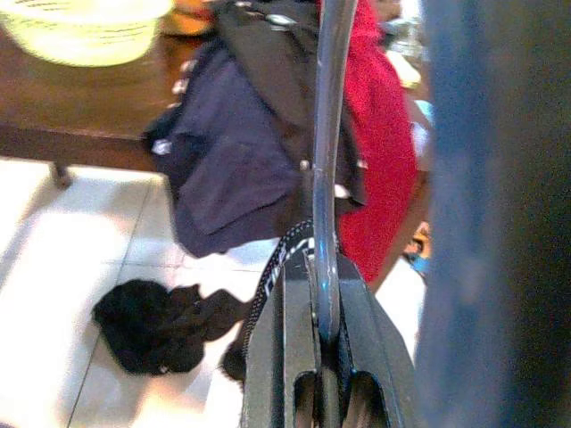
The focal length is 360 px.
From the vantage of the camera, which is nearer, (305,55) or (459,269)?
(459,269)

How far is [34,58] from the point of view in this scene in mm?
611

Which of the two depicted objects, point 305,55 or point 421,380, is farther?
point 305,55

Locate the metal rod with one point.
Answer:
(326, 178)

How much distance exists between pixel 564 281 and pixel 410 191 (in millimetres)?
567

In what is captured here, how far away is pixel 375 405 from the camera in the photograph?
64mm

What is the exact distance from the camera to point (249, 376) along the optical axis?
0.208ft

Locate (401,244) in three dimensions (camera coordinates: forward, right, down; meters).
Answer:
(0.705, 0.230, 0.071)

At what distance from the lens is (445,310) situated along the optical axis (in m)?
0.065

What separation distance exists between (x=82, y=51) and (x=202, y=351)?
2.382 ft

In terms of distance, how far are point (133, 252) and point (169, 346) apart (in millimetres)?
385

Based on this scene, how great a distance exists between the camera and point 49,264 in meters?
1.086

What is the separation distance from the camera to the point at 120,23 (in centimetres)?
59.3

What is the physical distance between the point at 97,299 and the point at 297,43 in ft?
2.998

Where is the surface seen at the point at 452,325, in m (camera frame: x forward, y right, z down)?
(0.063, 0.030, 0.020)

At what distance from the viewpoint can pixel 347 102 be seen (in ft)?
1.526

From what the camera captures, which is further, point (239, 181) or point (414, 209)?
point (414, 209)

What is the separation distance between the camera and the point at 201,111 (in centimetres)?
46.4
